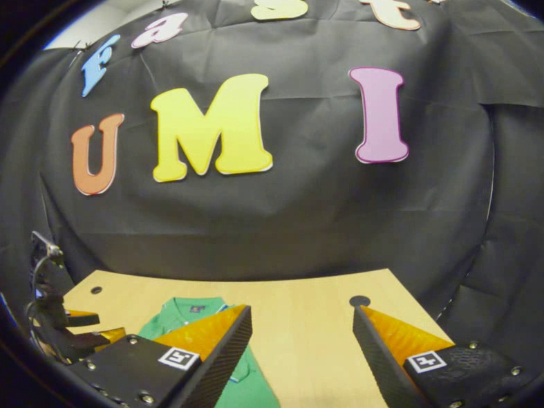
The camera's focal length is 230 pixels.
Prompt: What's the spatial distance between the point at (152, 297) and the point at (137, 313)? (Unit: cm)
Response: 9 cm

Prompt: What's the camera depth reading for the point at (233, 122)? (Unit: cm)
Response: 54 cm

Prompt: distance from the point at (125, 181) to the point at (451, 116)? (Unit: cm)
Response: 104 cm

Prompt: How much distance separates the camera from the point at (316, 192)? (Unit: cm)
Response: 55 cm

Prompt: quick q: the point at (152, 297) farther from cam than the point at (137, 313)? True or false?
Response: true

